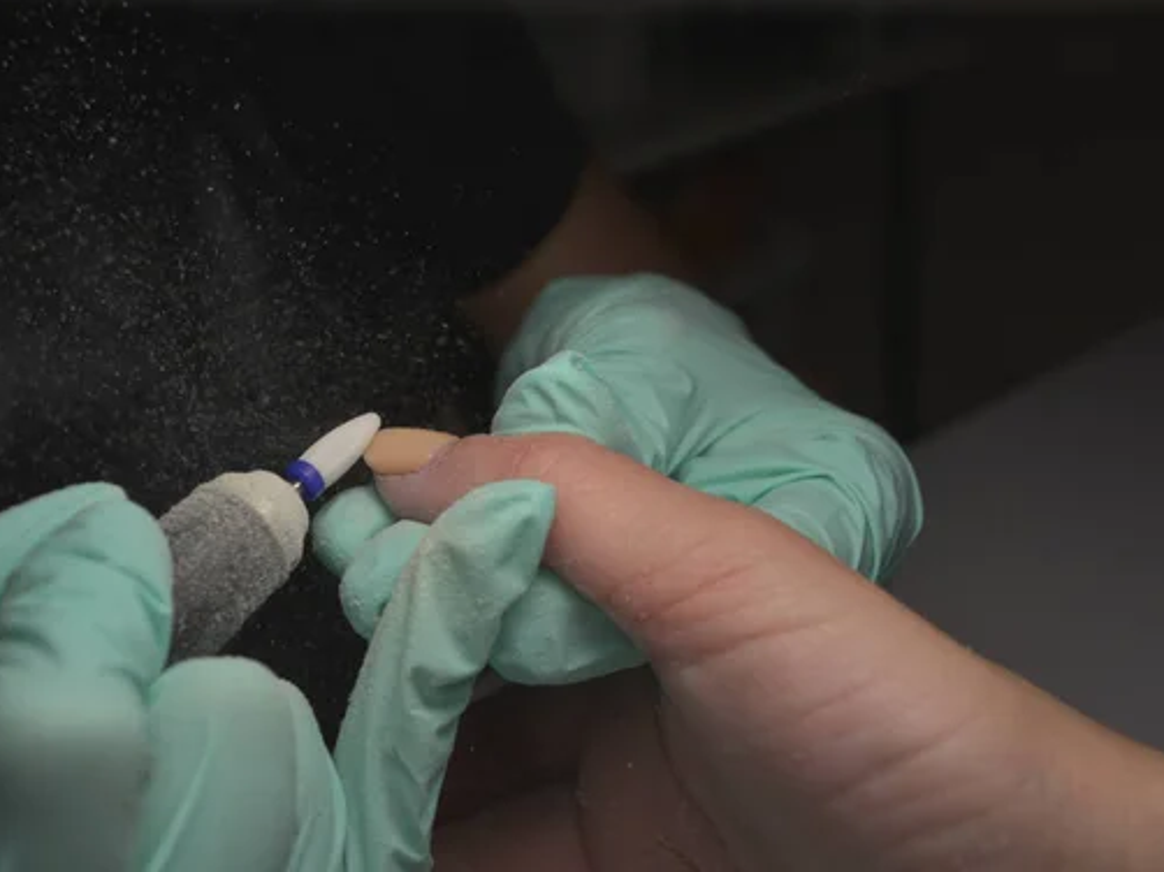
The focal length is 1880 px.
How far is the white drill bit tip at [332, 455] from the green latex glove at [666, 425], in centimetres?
Around 6.8 cm.
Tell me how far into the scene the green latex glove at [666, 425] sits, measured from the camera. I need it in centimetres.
Around 34.2 cm.
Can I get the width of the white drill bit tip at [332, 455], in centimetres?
Around 0.7 cm.
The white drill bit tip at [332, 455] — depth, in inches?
Around 11.9 in.
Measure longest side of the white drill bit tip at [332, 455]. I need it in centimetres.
Around 1.7 cm.
